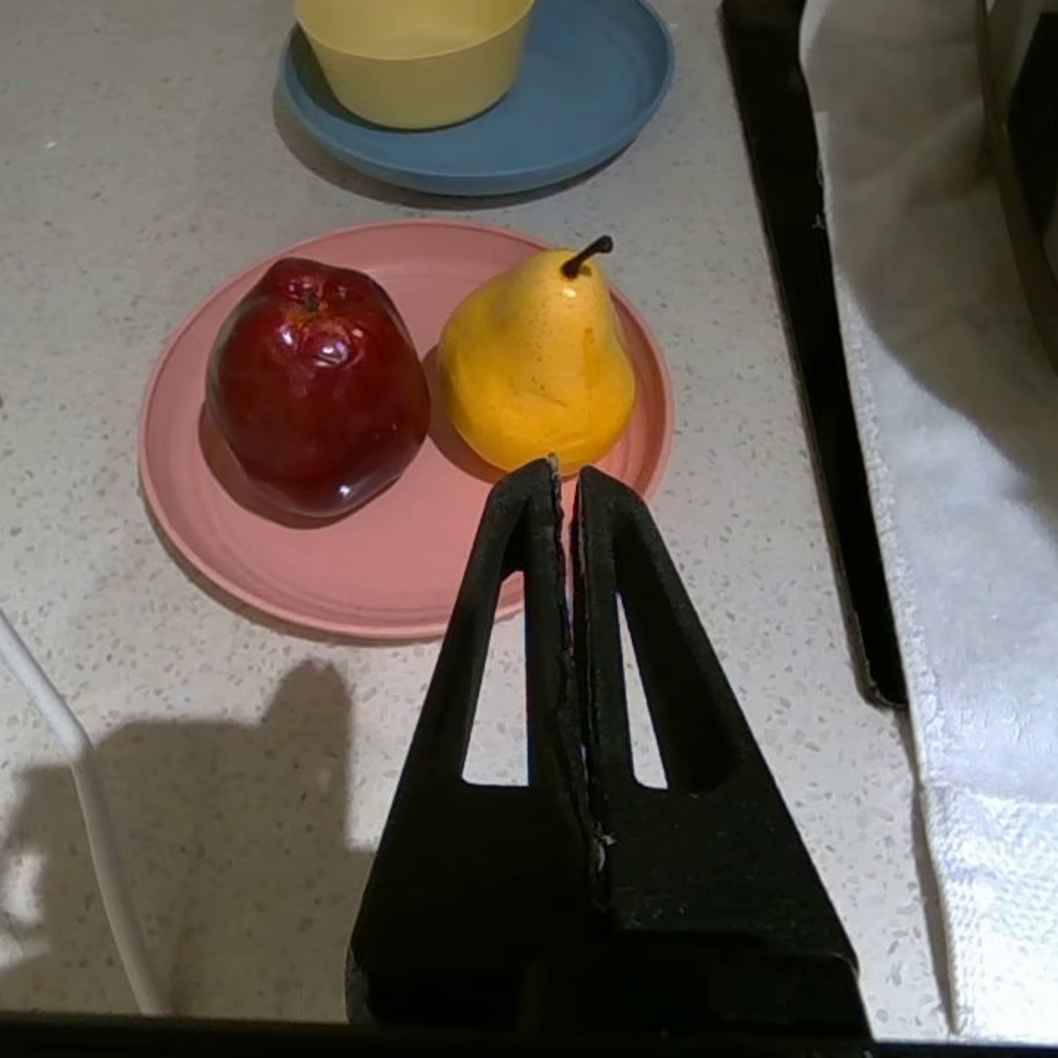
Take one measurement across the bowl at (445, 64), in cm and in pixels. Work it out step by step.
Physical size ~ 9.3 cm
Edges: (319, 64), (517, 64)
Apparent size = 517 - 319 = 198 px
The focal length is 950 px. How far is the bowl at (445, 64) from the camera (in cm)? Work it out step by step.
Depth = focal length * physical size / apparent size = 950 * 9.3 / 198 = 44.6 cm
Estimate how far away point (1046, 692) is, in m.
0.300
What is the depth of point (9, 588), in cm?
34.0
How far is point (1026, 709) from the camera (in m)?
0.298
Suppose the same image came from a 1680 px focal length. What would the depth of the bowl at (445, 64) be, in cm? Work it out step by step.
Depth = focal length * physical size / apparent size = 1680 * 9.3 / 198 = 78.9 cm
